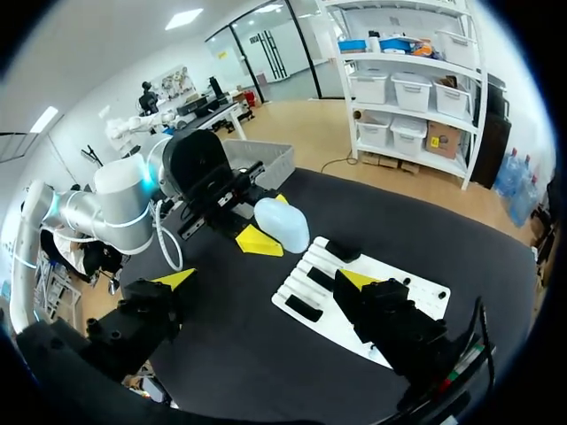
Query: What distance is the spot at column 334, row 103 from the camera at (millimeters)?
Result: 2802 millimeters
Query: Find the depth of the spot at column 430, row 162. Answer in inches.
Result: 43.4 inches
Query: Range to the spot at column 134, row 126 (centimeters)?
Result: 116.0 centimeters
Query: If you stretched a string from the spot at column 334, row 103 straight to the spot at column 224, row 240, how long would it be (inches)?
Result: 128.1 inches
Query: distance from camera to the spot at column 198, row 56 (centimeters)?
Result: 311.9 centimeters
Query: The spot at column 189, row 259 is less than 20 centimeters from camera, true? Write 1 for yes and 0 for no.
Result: 0
